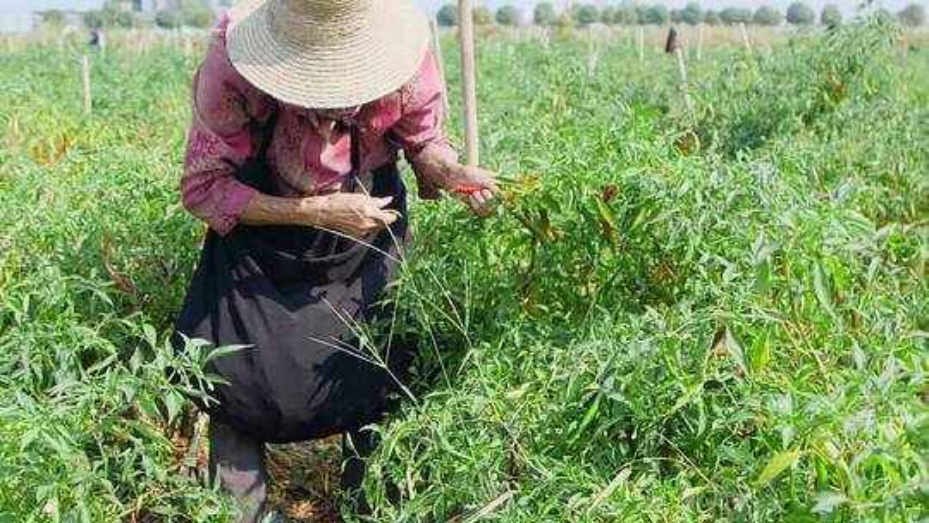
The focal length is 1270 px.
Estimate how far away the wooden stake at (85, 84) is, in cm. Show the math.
Edge pixels: (85, 54), (87, 114)
Actual size ~ 38.4 cm
Size in the image = sqrt((87 - 85)**2 + (114 - 54)**2) = 60 px
Depth = focal length * actual size / size in the image = 1270 * 38.4 / 60 = 812.8 cm
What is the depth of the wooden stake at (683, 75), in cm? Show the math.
Edge pixels: (676, 47), (688, 111)
Actual size ~ 30.5 cm
Size in the image = sqrt((688 - 676)**2 + (111 - 47)**2) = 65 px
Depth = focal length * actual size / size in the image = 1270 * 30.5 / 65 = 595.9 cm
